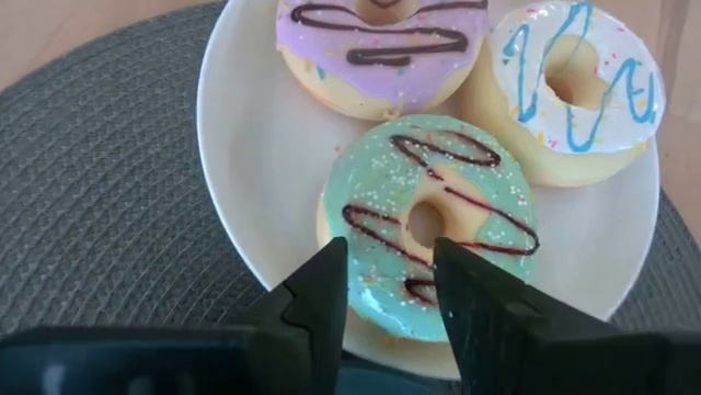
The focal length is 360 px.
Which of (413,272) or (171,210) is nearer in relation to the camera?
(413,272)

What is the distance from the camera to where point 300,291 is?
0.229ft

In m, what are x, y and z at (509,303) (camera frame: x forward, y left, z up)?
(0.065, -0.029, -0.019)

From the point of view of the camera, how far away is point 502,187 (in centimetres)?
11.9

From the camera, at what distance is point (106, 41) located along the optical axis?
0.137 metres

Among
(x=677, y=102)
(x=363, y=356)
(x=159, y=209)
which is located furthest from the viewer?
(x=677, y=102)

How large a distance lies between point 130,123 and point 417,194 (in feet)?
0.358

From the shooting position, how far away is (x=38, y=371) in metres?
0.036

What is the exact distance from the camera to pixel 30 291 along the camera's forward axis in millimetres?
115

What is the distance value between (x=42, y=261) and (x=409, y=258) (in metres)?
0.121

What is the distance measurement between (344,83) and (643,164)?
13.5 centimetres

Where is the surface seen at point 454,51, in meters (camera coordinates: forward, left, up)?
(0.128, -0.038, 0.053)

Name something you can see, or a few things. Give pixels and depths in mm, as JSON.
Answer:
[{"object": "purple-iced donut", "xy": [377, 49], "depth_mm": 124}, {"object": "white-iced donut", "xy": [570, 81], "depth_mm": 153}, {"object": "green-iced donut", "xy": [432, 219], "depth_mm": 126}]

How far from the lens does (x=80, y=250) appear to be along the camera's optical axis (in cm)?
12.0

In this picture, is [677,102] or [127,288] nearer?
[127,288]

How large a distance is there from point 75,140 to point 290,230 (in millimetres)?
85

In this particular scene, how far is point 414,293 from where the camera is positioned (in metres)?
0.107

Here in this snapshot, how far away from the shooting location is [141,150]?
13.1 cm
